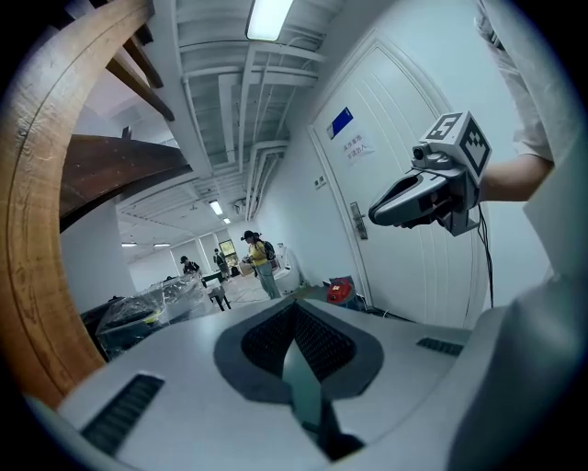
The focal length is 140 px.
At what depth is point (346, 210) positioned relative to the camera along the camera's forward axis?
49.85 inches

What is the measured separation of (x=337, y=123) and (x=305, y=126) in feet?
1.662

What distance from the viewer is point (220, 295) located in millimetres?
1958

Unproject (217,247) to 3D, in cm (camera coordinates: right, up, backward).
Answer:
(-305.1, -62.7, -501.7)

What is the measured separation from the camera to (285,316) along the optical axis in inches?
3.79

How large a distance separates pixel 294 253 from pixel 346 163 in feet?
7.901

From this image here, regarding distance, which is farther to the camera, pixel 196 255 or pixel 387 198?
pixel 196 255

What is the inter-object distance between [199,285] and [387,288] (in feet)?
4.942

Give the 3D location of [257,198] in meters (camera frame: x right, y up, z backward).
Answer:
(-1.097, 0.999, -3.952)

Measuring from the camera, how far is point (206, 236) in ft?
16.192

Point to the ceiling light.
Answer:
(269, 18)

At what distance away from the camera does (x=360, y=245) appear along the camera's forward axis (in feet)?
4.080

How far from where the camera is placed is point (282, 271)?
11.175 ft

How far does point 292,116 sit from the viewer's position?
1405 millimetres

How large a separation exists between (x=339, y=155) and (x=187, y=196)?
282.4 cm

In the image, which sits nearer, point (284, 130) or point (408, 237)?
point (408, 237)

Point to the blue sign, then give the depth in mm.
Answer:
(342, 120), 900 mm

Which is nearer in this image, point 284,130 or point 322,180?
point 322,180

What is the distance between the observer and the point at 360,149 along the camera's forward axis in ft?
2.907
